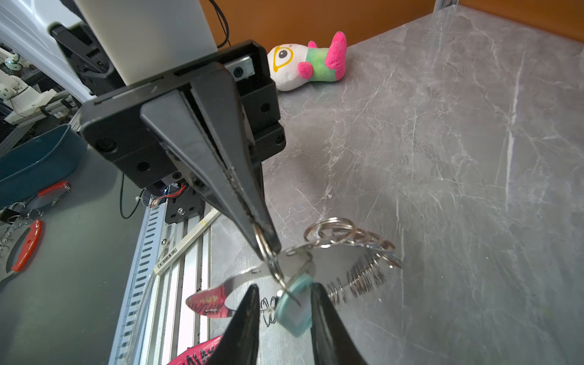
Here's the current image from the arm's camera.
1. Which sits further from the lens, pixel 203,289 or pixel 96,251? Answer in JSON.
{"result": "pixel 96,251"}
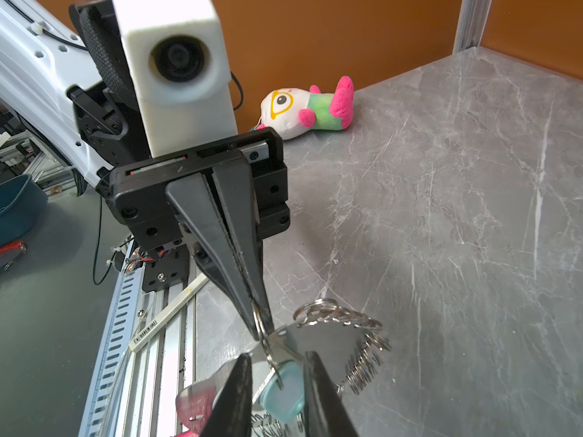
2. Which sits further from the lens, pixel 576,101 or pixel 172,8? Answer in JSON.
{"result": "pixel 576,101"}
